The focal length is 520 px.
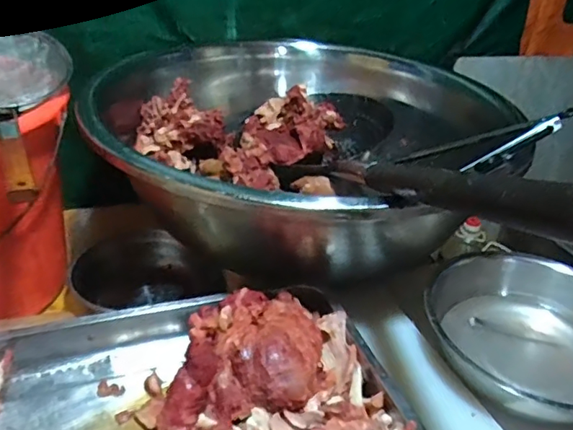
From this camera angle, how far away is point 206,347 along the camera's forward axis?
20.65 inches

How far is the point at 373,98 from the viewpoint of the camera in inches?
40.15

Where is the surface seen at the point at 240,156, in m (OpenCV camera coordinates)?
(-0.075, -0.096, 0.867)

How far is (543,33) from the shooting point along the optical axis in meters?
1.729

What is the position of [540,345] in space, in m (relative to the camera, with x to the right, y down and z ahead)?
(0.350, 0.180, 0.700)

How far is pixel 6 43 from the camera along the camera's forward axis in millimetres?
805

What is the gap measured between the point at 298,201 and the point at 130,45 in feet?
2.256

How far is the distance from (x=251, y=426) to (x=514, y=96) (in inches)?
62.58

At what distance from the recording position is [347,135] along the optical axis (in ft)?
3.585

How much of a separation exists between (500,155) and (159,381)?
0.514 metres

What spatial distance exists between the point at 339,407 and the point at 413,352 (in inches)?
6.78

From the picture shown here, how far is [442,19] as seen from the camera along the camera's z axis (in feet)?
4.707

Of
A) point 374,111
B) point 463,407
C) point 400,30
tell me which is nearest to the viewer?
point 463,407

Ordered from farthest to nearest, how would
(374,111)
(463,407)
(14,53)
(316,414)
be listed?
(374,111) → (14,53) → (463,407) → (316,414)

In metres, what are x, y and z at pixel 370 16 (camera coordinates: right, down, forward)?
(0.209, -0.494, 1.297)

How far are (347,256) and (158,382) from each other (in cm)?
28.3

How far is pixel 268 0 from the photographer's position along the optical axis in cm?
115.7

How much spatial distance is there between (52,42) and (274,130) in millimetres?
382

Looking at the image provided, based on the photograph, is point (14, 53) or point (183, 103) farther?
point (183, 103)

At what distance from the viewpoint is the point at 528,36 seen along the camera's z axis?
1.713 m

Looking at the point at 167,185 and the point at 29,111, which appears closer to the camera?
the point at 167,185

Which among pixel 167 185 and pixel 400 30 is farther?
pixel 400 30

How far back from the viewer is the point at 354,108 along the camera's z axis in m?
1.077
